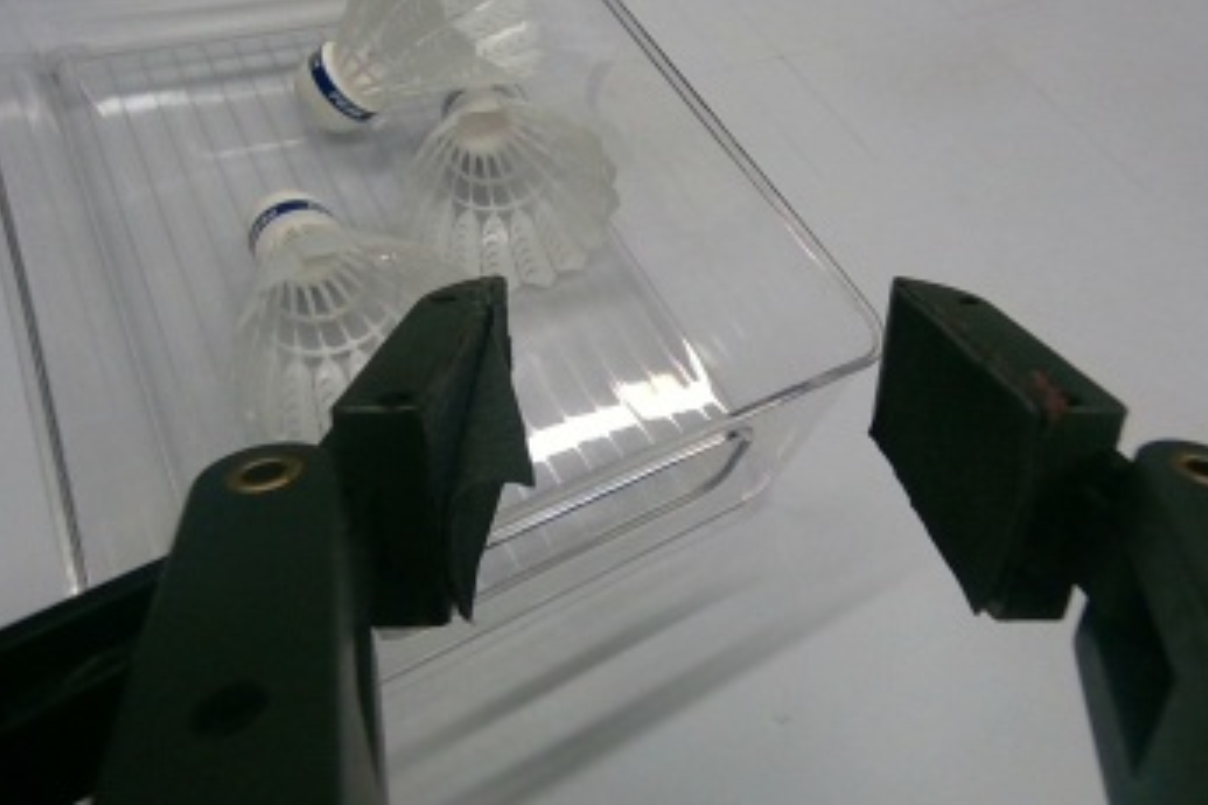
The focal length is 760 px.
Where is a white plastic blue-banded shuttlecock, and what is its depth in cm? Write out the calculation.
Location: (512, 173)
Edge pixels: (425, 148), (602, 240)
Size in pixels = √((602 − 425)² + (240 − 148)²) = 199 px
True size ≈ 6.3 cm
Depth = focal length × true size / size in pixels = 760 × 6.3 / 199 = 24.1 cm
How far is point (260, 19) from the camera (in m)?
0.30
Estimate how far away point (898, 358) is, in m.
0.10
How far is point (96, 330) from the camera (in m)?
0.22
